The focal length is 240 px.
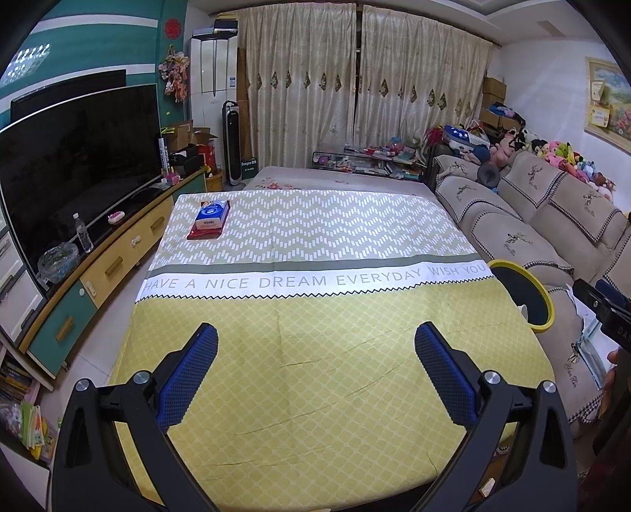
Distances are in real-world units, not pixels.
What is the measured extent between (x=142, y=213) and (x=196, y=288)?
1398 mm

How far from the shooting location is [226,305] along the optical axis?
0.301 metres

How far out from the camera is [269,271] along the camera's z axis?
0.358 m

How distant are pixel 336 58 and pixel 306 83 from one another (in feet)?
1.599

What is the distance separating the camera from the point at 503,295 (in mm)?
330

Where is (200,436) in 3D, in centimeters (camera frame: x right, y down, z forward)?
(-10.7, 16.8, 16.6)

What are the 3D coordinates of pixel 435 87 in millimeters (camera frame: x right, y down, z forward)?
(1404, -1976, 1997)

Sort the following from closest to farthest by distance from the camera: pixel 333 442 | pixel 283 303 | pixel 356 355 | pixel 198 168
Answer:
pixel 333 442 → pixel 356 355 → pixel 283 303 → pixel 198 168

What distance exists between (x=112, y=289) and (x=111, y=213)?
530 mm

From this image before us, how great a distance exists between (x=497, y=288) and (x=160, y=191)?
1.924 meters

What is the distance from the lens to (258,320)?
287 mm

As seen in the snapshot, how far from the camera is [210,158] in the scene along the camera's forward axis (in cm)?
208.6

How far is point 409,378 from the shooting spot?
0.755 ft

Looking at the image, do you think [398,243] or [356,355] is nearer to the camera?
[356,355]

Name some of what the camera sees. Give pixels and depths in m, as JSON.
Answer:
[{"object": "table", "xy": [316, 374], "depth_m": 0.234}, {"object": "red box", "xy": [205, 234], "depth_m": 0.423}]

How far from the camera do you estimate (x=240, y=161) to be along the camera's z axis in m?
2.346

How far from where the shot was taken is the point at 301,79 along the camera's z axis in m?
2.182

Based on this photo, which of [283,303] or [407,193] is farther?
[407,193]
